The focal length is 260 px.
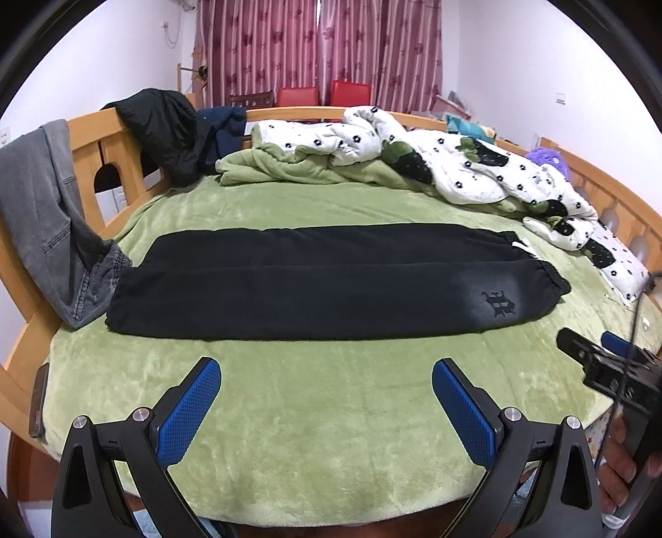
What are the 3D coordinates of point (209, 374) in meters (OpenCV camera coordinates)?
(-0.050, 0.037, 0.096)

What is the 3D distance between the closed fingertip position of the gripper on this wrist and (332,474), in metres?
0.17

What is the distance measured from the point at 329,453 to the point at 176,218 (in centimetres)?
69.5

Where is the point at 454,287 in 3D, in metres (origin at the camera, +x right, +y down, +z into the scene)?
(0.214, 0.000, 0.393)

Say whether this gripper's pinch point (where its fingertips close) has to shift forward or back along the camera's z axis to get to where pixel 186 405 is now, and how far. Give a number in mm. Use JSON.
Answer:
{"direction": "back", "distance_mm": 56}

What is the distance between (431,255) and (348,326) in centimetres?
27.1

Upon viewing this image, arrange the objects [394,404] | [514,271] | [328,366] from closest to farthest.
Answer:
1. [394,404]
2. [328,366]
3. [514,271]

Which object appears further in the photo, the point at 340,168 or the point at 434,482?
the point at 340,168

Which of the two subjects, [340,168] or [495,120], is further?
[495,120]

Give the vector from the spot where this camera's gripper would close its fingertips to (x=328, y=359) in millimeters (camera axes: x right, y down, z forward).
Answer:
(2, 56, 187)

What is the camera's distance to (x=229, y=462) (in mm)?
206

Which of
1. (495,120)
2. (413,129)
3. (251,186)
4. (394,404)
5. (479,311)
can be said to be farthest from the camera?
(495,120)

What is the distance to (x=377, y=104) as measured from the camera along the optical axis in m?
1.94

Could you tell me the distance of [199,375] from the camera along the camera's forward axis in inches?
3.50

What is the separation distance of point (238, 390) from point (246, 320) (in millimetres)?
102

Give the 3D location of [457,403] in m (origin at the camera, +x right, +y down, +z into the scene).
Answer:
(0.050, 0.044, 0.081)

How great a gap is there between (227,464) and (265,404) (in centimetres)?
8.5

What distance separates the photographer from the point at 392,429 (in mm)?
247

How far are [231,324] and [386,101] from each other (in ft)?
8.31

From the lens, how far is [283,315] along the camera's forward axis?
1.149ft

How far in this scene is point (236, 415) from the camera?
250 mm

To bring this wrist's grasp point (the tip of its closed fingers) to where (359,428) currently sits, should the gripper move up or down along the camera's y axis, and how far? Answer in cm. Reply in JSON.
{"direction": "down", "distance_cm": 11.9}

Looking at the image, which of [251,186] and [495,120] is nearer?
[251,186]

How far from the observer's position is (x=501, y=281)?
40.5 centimetres

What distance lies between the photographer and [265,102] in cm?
180.4

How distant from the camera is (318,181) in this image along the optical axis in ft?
2.63

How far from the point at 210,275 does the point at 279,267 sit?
0.12 metres
